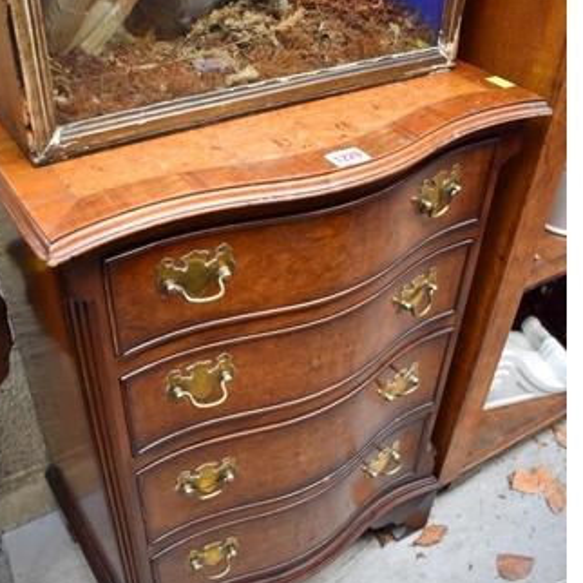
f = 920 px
Query: Between the chest of drawers at pixel x=243, y=332 and the drawer front at pixel x=290, y=254, what's the distance?
Result: about 9.8 centimeters
Query: How long is the burr walnut top at pixel x=236, y=160 physically?
Result: about 53.0 centimeters
Query: how long the drawer front at pixel x=290, y=254 is?
Result: about 39.9 centimeters
